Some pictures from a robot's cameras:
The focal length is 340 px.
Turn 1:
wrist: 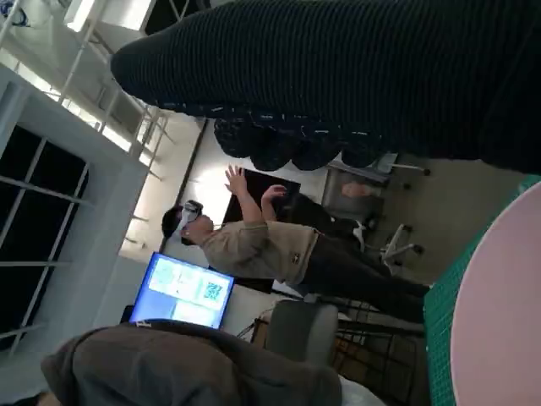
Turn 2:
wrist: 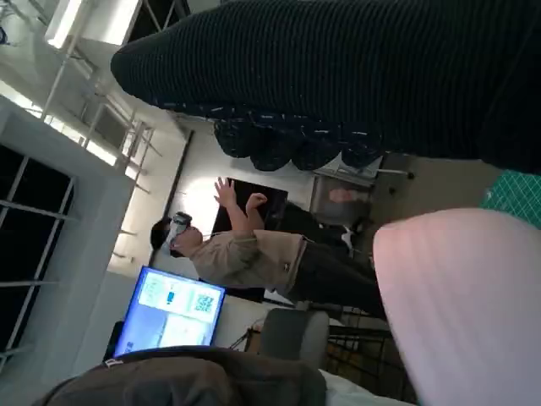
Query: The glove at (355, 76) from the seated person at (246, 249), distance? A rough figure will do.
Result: It's about 144 centimeters.
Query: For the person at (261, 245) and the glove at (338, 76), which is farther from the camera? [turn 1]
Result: That's the person.
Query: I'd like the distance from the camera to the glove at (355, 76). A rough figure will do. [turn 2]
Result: The camera is 7 centimeters from the glove at (355, 76).
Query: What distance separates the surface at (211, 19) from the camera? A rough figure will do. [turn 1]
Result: Around 7 centimeters.
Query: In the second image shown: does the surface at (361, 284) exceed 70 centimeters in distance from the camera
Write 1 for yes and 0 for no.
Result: 1
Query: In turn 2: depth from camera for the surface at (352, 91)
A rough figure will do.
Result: That's 7 centimeters.
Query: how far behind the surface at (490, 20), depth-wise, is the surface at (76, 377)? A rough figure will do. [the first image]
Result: Depth difference is 52 centimeters.
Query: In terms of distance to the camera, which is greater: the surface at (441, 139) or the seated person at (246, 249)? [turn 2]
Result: The seated person at (246, 249).
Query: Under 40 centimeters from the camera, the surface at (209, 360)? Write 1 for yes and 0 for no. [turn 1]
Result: 0
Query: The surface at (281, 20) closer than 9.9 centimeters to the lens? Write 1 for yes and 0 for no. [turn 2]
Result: 1
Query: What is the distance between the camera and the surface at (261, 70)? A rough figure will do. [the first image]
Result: I'd say 7 centimeters.
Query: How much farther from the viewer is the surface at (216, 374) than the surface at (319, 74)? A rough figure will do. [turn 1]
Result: It's 49 centimeters deeper.
